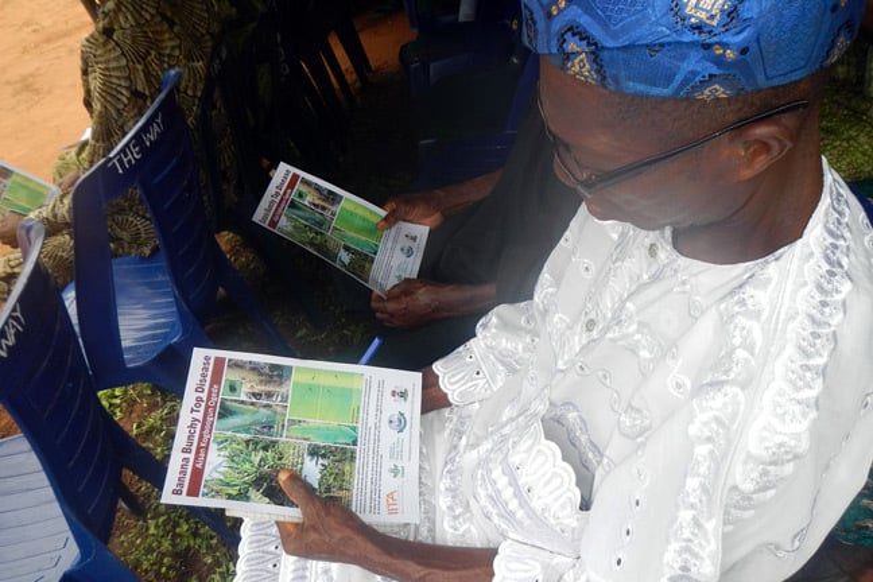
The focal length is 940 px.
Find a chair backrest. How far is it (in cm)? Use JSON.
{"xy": [165, 201], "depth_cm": 147.6}
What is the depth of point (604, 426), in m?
1.075
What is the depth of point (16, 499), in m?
1.406
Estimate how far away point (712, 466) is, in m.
0.924
